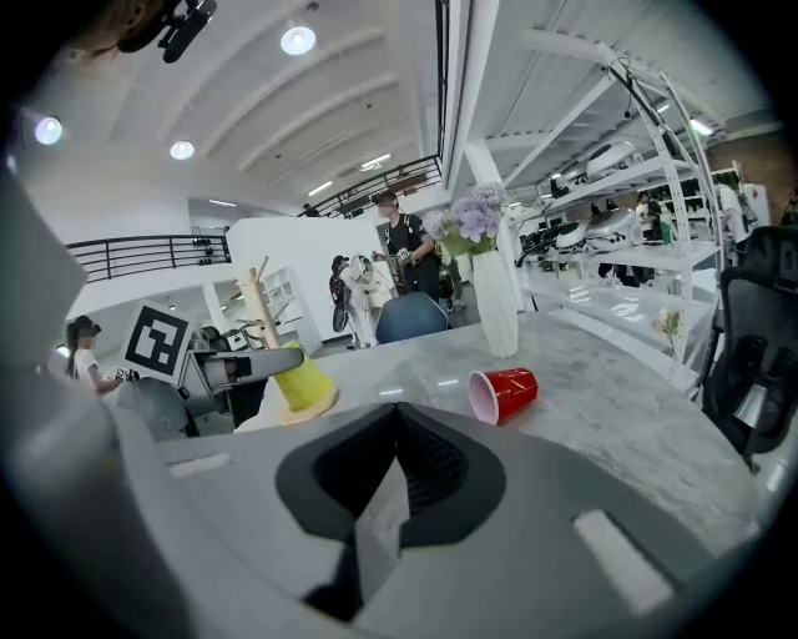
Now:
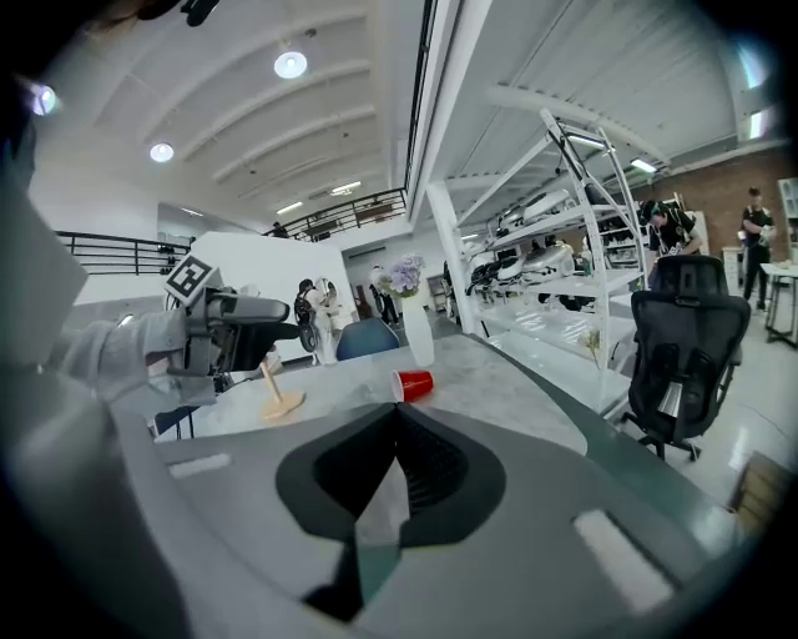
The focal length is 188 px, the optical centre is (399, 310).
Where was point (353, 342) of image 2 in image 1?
[395, 321]
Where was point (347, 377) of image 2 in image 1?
[387, 364]
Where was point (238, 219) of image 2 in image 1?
[269, 204]
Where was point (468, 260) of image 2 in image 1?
[517, 227]
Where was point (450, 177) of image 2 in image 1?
[490, 137]
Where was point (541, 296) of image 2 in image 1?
[602, 268]
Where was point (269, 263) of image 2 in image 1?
[304, 244]
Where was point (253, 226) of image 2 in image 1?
[285, 210]
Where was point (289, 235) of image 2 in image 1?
[322, 215]
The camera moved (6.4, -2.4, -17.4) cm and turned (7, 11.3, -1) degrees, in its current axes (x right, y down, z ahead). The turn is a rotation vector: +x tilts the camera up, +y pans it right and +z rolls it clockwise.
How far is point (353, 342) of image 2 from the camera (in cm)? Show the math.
In image 1: (395, 321)
Lens distortion: small
Without the rotation = (395, 321) rotated by (-7, -11.3, 1) degrees = (356, 345)
Parallax in x = 356 - 353 = 3 px, too small to triangulate
Estimated depth ≈ 129.5 cm
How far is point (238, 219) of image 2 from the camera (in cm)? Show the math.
In image 1: (269, 204)
Lens distortion: too large to triangulate
Estimated depth ≈ 519.4 cm
